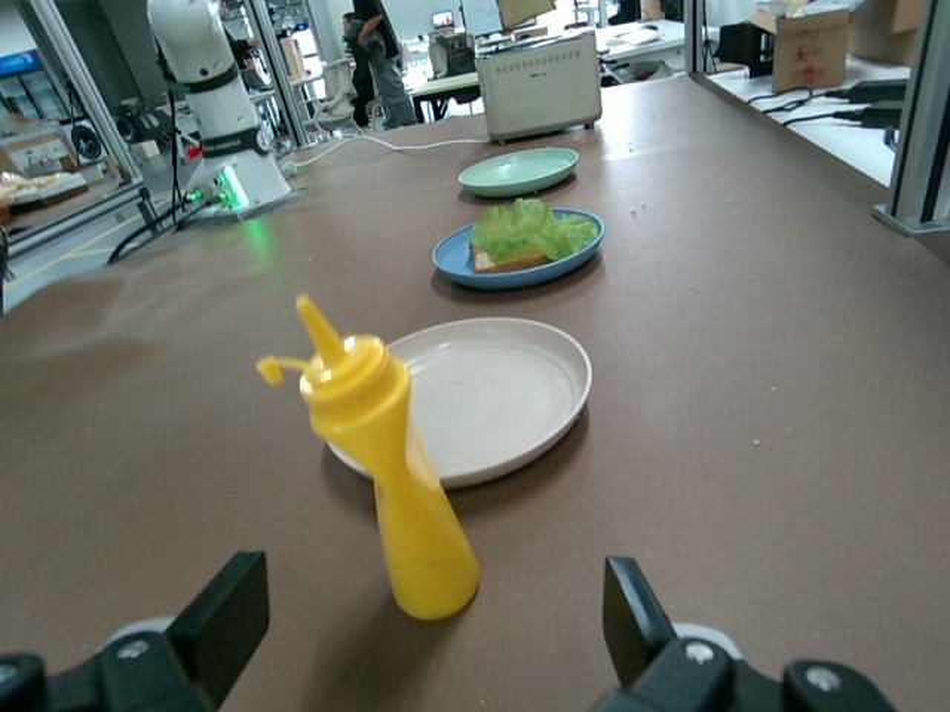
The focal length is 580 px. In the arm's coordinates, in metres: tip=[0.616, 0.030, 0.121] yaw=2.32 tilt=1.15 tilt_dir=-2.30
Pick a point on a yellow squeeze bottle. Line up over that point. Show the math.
Yellow squeeze bottle: at (354, 384)
Where the gripper would land: below the picture
Error right in the picture ≈ -0.031 m
Error up in the picture ≈ 0.068 m
Picture right, in the arm's axes = (cos(yaw), sin(yaw)) = (cos(2.32), sin(2.32)) = (-0.681, 0.732)
Picture up, in the arm's axes = (-sin(yaw), cos(yaw)) = (-0.732, -0.681)
Move = error right × picture right + error up × picture up = -0.031 × (-0.681, 0.732) + 0.068 × (-0.732, -0.681) = (-0.029, -0.069) m
Target = tip + move = (0.616, 0.030) + (-0.029, -0.069) = (0.587, -0.039) m
Distance to move = √((-0.029)² + (-0.069)²) = 0.075 m
Lined up before the move (within 0.02 m)? 0.075 ≥ 0.02, so no
